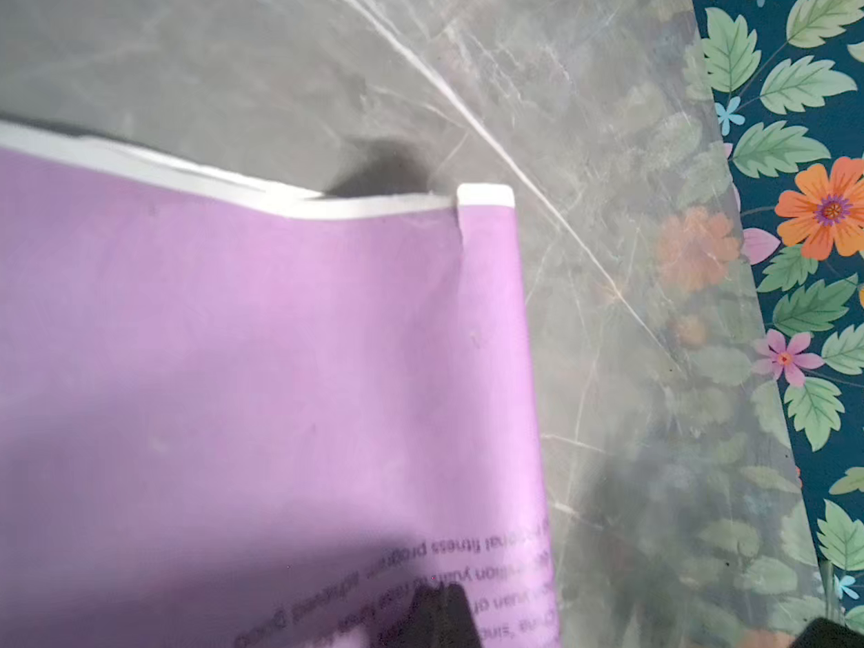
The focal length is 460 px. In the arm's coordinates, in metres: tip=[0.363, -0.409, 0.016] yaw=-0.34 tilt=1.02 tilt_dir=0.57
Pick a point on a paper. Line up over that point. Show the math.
Paper: pixel (238, 373)
Going straight down, the gripper lands at: (428, 601)
Offset right in the image: about -0.046 m
Offset up in the image: about 0.040 m
Image right, in the arm's axes = (cos(yaw), sin(yaw)) = (cos(-0.34), sin(-0.34)) = (0.943, -0.333)
Image up, in the arm's axes = (-sin(yaw), cos(yaw)) = (0.333, 0.943)
Move = offset right * image right + offset up * image up = -0.046 * (0.943, -0.333) + 0.040 * (0.333, 0.943) = (-0.030, 0.053) m
New position = tip + move = (0.363, -0.409) + (-0.030, 0.053) = (0.333, -0.356) m
Distance to move = sqrt((-0.030)^2 + 0.053^2) = 0.061 m
Already lined up (within 0.02 m)? 0.061 >= 0.02, so no
